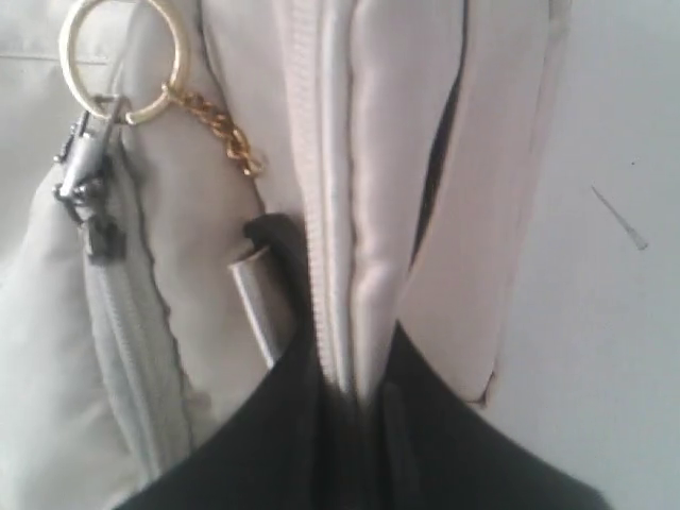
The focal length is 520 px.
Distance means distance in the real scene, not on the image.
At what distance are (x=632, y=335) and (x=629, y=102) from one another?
0.117m

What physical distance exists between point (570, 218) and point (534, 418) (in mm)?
99

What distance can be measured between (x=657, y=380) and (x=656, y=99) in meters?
0.139

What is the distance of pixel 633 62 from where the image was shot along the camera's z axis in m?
0.271

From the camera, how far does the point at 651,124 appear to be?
0.267 m

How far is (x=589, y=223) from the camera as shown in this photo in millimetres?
263

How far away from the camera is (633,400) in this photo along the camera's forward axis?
249 millimetres

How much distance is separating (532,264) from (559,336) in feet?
0.122

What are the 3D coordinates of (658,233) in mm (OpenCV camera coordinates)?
(156, 0, 259)

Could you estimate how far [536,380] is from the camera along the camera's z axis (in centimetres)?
25.6

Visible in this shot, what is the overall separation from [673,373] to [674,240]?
0.207ft

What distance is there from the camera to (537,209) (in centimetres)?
26.4

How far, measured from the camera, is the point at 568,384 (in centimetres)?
25.5

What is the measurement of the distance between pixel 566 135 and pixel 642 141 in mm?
37

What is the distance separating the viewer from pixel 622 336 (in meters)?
0.254

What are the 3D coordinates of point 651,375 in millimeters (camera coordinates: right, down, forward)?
(147, 67, 249)

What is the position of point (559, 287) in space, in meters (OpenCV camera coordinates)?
(0.109, 0.027, 0.261)

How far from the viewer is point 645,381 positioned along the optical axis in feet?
0.816
